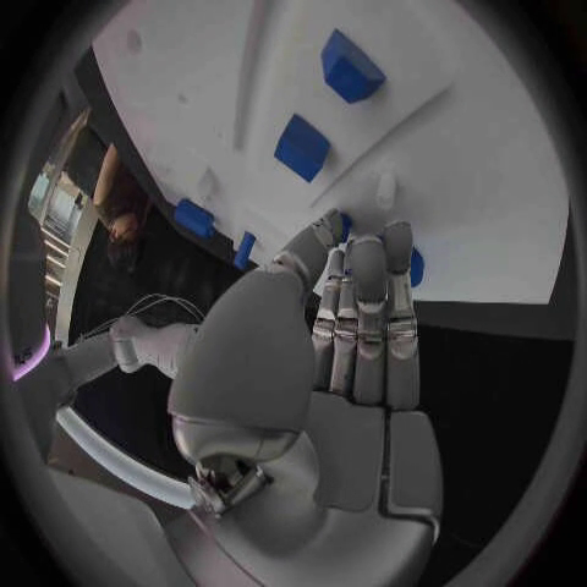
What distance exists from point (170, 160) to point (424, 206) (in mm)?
221

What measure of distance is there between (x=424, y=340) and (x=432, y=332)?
36 millimetres

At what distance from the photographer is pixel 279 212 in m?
0.152

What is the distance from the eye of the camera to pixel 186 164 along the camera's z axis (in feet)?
0.407

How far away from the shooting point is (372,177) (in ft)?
0.269

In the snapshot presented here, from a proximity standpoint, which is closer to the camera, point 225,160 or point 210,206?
point 225,160

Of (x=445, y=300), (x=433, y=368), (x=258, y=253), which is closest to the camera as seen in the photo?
(x=445, y=300)

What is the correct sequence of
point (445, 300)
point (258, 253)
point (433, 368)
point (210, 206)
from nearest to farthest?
point (445, 300) → point (210, 206) → point (258, 253) → point (433, 368)

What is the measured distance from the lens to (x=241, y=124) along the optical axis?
78 millimetres

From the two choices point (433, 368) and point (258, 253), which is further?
point (433, 368)

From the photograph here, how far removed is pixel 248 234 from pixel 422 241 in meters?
0.182

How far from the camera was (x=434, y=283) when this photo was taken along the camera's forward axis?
13.2 centimetres

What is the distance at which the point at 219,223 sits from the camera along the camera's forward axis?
24.9 cm

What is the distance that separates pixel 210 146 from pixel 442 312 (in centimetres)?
30.1

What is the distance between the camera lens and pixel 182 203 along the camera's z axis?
0.679ft

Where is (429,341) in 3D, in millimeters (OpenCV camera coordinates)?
(466, 135, 466)

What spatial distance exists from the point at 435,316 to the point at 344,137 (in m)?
0.244

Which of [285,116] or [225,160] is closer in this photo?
[285,116]

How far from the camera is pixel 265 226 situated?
18.9 cm

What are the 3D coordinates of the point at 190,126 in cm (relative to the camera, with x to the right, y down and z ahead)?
(-7.7, -9.7, 8.3)

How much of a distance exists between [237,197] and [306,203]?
0.083m

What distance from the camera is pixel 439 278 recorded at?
0.122 metres

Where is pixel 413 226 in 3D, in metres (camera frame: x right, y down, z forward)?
(0.081, -0.037, 0.095)
